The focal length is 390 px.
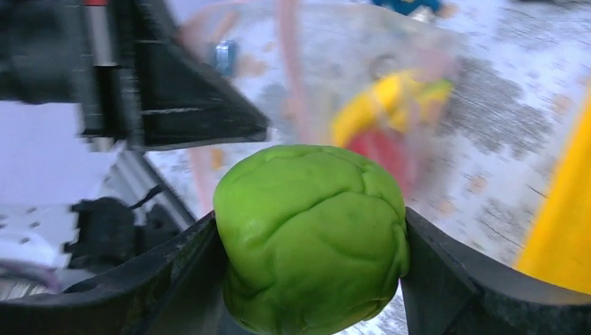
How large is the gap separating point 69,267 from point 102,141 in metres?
0.332

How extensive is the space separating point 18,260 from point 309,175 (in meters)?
0.459

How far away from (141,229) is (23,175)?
12.83 inches

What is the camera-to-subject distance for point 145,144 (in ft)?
0.764

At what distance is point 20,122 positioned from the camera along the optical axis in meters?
0.659

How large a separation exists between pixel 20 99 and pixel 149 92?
0.069 meters

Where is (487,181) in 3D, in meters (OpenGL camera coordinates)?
(0.170, -0.012, -0.332)

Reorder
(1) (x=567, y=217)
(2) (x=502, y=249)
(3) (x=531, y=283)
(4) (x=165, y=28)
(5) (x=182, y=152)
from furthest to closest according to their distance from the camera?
(5) (x=182, y=152), (2) (x=502, y=249), (1) (x=567, y=217), (4) (x=165, y=28), (3) (x=531, y=283)

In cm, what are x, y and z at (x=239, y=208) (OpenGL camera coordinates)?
(-1.5, -1.1, -11.0)

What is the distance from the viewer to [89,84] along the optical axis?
201mm

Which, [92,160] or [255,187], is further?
[92,160]

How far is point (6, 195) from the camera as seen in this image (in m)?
0.696

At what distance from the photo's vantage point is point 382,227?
0.109m

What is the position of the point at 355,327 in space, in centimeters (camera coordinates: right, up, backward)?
(5.8, -15.3, -36.5)

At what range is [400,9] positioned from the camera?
1.337 ft

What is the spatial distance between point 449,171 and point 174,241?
307 mm

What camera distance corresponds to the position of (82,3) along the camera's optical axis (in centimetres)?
18.8

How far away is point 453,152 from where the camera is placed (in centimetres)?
36.0

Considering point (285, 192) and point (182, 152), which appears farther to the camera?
point (182, 152)

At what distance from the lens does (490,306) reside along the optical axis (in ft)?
0.207

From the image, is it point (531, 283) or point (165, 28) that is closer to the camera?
point (531, 283)

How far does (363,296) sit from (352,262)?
11 millimetres

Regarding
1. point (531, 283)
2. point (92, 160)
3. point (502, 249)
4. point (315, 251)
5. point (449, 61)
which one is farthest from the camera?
point (92, 160)
